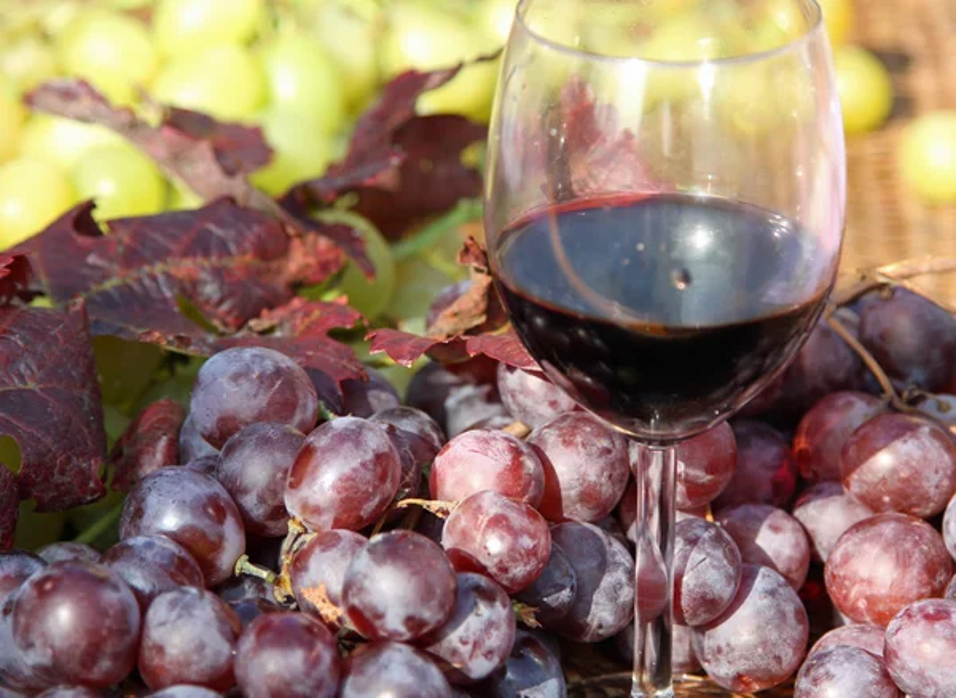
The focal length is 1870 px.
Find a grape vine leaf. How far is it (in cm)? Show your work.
Pixel: (400, 160)
Endpoints: (293, 209), (462, 117)
Span in the image = √((462 − 293)² + (209 − 117)²) = 192 px
Actual span ≈ 4.8 cm
Depth = focal length × actual span ÷ span in the image = 1870 × 4.8 ÷ 192 = 46.8 cm
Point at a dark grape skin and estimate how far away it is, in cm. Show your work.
Pixel: (77, 623)
Endpoints: (23, 585), (134, 665)
Span in the image = √((134 − 23)² + (665 − 585)²) = 137 px
Actual span ≈ 2.1 cm
Depth = focal length × actual span ÷ span in the image = 1870 × 2.1 ÷ 137 = 28.7 cm
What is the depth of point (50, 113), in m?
0.436
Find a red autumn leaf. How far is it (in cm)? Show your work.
Pixel: (196, 160)
Endpoints: (47, 83), (372, 268)
Span in the image = √((372 − 47)² + (268 − 83)²) = 374 px
Actual span ≈ 8.5 cm
Depth = focal length × actual span ÷ span in the image = 1870 × 8.5 ÷ 374 = 42.5 cm
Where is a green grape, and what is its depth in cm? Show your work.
Pixel: (214, 83)
Endpoints: (155, 82), (265, 85)
Span in the image = √((265 − 155)² + (85 − 82)²) = 110 px
Actual span ≈ 2.6 cm
Depth = focal length × actual span ÷ span in the image = 1870 × 2.6 ÷ 110 = 44.2 cm
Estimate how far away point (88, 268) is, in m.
0.382
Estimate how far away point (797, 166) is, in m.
0.290
